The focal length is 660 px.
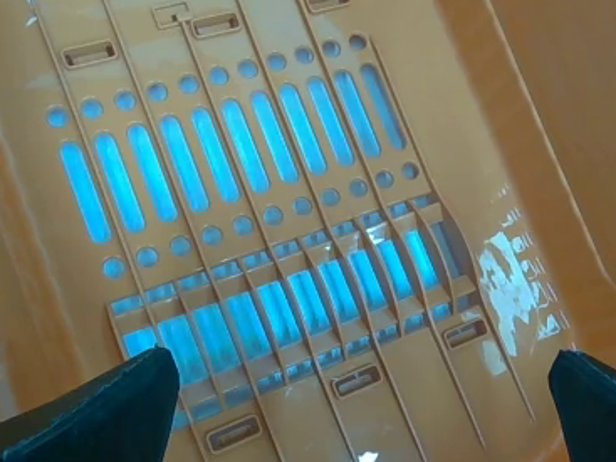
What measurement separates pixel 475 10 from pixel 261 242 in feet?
0.564

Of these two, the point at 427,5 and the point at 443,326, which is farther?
the point at 427,5

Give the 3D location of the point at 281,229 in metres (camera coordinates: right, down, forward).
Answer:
(-0.013, 0.000, 0.330)

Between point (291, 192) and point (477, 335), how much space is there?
122mm

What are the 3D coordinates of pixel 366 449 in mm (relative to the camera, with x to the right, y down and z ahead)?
(28, 106, 309)

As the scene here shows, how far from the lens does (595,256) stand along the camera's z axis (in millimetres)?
324

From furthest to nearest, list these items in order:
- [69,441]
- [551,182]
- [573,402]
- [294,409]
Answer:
[551,182] > [294,409] > [573,402] > [69,441]

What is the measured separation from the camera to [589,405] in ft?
0.399

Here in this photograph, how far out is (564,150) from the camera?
32.4cm

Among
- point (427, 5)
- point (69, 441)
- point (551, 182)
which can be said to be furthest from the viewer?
point (427, 5)

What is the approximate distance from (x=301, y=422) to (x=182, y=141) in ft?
0.487

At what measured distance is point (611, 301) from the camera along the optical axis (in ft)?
1.055

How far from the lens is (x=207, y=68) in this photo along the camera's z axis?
0.346 metres

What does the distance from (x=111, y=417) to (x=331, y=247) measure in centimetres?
22.4

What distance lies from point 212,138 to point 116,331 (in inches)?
4.14

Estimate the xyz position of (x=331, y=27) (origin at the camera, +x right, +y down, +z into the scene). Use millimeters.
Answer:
(14, -109, 363)

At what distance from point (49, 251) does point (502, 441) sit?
238 mm

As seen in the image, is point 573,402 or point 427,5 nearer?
point 573,402

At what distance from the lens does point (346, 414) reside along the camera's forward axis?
312 mm

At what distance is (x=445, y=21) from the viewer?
37.2 centimetres

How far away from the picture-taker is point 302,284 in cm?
32.5

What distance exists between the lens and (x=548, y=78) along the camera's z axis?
0.319m

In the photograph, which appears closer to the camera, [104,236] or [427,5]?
[104,236]
